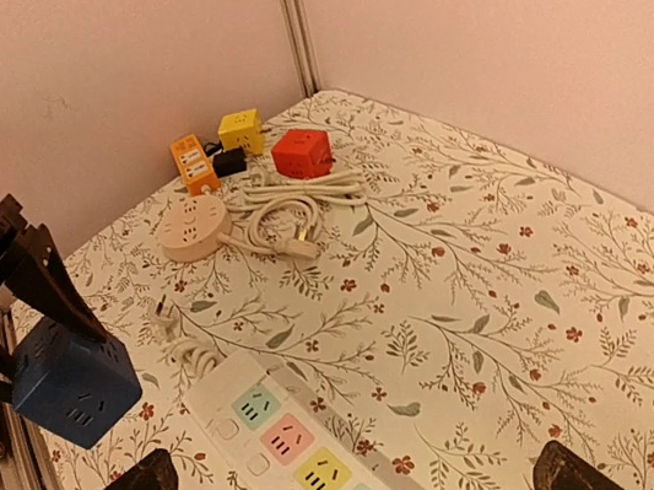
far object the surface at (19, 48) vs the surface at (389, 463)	the surface at (19, 48)
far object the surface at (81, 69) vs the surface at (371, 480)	the surface at (81, 69)
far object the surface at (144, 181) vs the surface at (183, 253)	the surface at (144, 181)
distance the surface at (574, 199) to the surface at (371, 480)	41cm
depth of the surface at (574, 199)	46cm
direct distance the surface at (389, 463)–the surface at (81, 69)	65cm
